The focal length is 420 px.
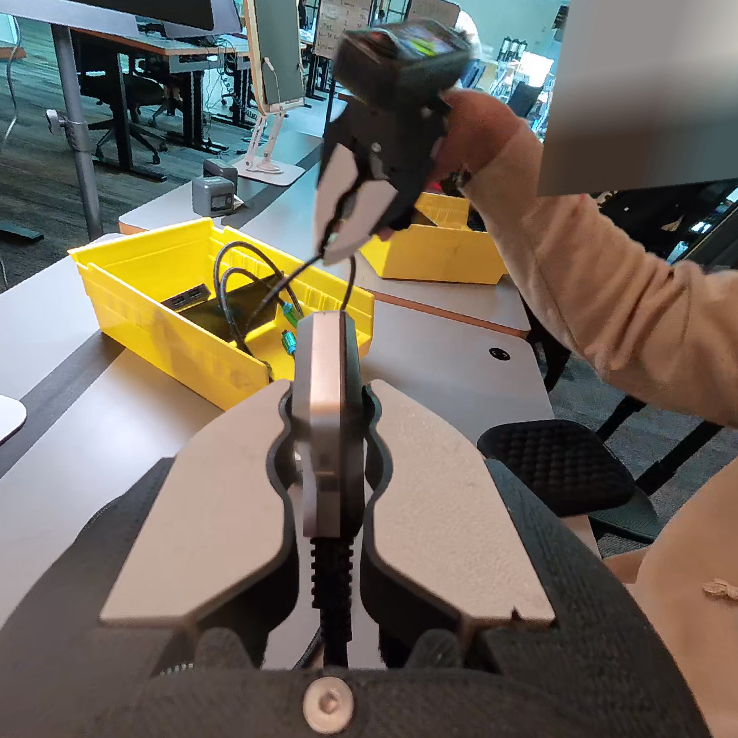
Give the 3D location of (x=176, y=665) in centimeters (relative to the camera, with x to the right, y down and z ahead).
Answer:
(-2.8, 4.3, 5.5)

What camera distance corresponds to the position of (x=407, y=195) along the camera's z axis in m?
0.358

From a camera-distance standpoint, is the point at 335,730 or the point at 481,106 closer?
the point at 335,730

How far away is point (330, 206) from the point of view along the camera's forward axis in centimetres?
38.5

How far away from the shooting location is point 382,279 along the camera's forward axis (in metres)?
0.810

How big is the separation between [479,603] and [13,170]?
3.627 metres

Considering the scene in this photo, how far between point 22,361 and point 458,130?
495 millimetres

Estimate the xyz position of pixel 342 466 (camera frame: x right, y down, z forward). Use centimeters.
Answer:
(-0.7, 2.6, 10.6)

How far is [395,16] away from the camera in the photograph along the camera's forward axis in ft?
17.877

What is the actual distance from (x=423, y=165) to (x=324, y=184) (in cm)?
8.7

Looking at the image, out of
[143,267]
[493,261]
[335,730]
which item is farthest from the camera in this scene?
[493,261]

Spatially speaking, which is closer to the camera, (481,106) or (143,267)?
(481,106)

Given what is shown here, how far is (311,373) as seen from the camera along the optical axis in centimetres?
11.0

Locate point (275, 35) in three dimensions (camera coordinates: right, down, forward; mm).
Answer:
(-222, -744, 1035)

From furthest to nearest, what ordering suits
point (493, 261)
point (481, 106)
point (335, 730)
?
point (493, 261) > point (481, 106) > point (335, 730)

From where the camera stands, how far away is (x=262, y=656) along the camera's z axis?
27.1 cm

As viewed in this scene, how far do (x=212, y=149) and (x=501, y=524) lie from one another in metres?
4.538

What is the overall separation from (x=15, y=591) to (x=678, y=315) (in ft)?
1.931

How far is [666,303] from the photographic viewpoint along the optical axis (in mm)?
423

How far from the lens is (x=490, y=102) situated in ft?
1.248

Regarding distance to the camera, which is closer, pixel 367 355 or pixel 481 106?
pixel 481 106

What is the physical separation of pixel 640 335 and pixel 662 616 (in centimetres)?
24.8

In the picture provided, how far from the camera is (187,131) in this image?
12.466 feet
